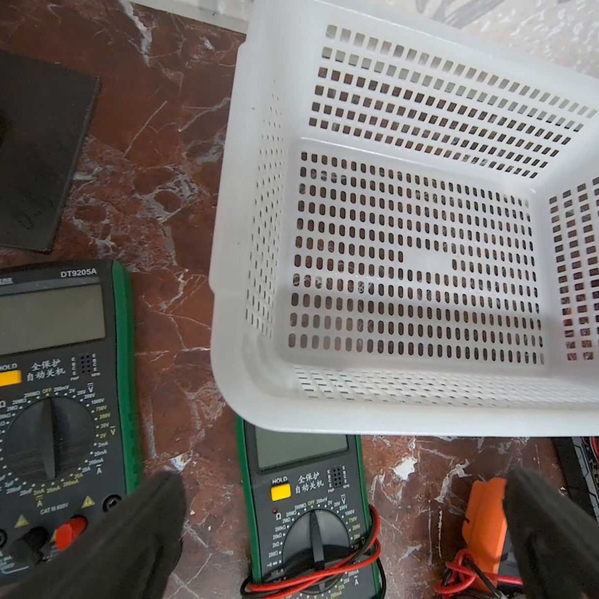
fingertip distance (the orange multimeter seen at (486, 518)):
0.206 m
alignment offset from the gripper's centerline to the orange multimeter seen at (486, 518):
right 0.104 m / down 0.155 m
